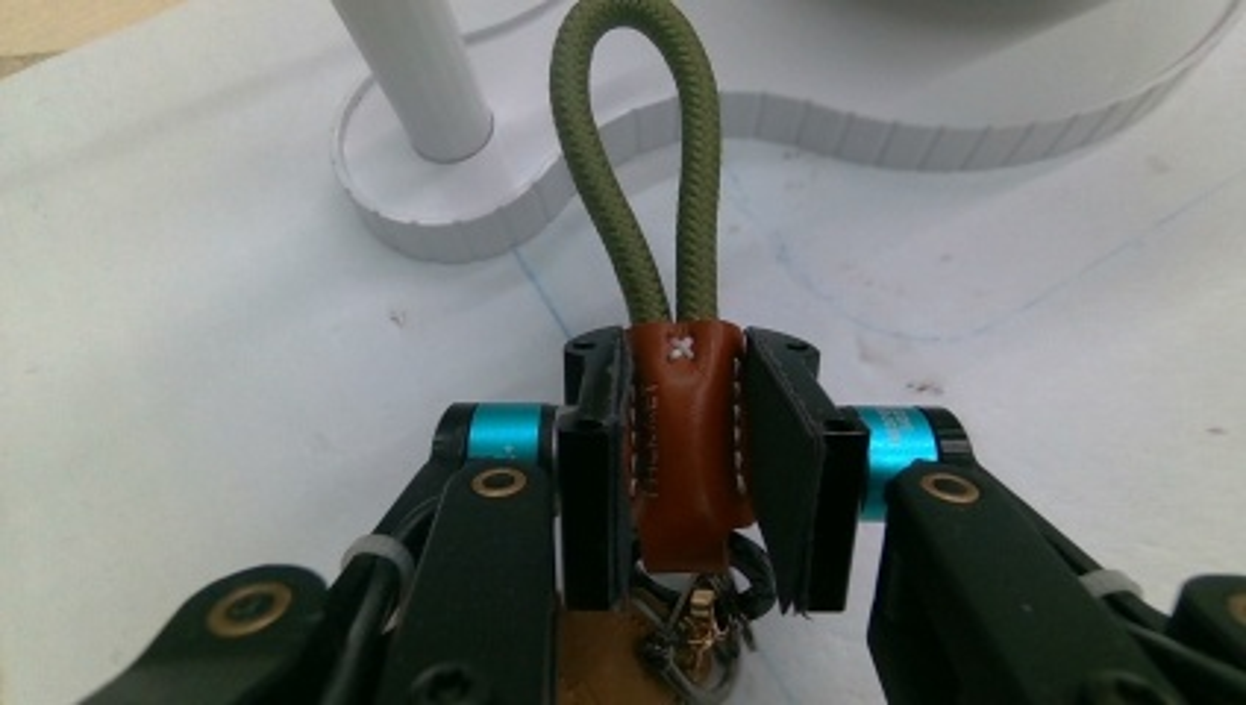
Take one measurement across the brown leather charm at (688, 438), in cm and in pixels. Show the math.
True size: about 3.6 cm
Endpoints: (684, 324), (694, 571)
Size in the image = sqrt((694 - 684)^2 + (571 - 324)^2) = 247 px
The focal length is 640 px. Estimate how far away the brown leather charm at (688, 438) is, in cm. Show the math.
Depth = focal length * true size / size in the image = 640 * 3.6 / 247 = 9.3 cm
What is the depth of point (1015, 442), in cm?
13.0
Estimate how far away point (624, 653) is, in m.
0.104
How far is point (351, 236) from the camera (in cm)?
15.8
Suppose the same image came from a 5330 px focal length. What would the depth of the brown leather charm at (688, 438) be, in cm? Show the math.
Depth = focal length * true size / size in the image = 5330 * 3.6 / 247 = 77.7 cm
